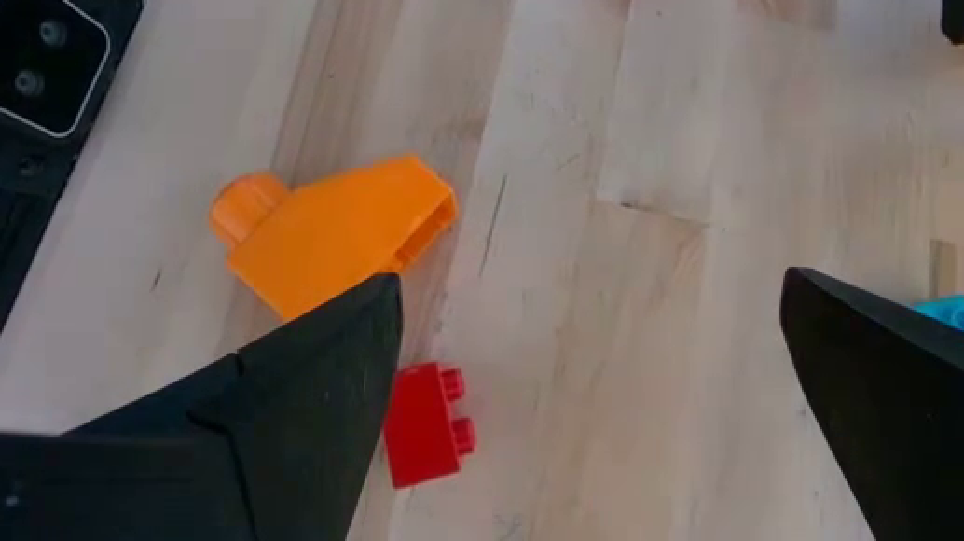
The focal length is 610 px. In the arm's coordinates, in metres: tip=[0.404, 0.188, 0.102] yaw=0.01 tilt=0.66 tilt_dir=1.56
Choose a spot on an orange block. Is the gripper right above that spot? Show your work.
Orange block: pixel (338, 234)
Going straight down, the gripper lands at: (575, 348)
Gap right in the image ≈ -0.075 m
Gap up in the image ≈ 0.031 m
Image right, in the arm's axes = (cos(yaw), sin(yaw)) = (cos(0.01), sin(0.01)) = (1.000, 0.010)
Image up, in the arm's axes = (-sin(yaw), cos(yaw)) = (-0.010, 1.000)
Move = gap right × image right + gap up × image up = -0.075 × (1.000, 0.010) + 0.031 × (-0.010, 1.000) = (-0.075, 0.030) m
Target = tip + move = (0.404, 0.188) + (-0.075, 0.030) = (0.329, 0.218) m
Distance to move = √((-0.075)² + 0.030²) = 0.081 m
Lined up (within 0.02 m)? 0.081 ≥ 0.02, so no
